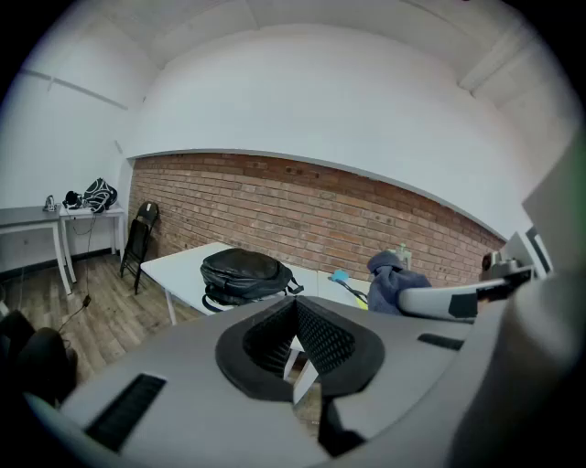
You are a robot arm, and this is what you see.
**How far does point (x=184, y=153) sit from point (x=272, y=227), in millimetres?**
~1066 millimetres

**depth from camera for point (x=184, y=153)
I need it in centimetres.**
~94.5 centimetres

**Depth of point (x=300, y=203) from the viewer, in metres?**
~0.898 metres

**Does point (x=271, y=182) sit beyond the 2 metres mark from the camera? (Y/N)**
N

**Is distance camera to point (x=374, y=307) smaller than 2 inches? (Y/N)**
N

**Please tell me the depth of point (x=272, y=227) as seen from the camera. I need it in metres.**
~0.942 metres

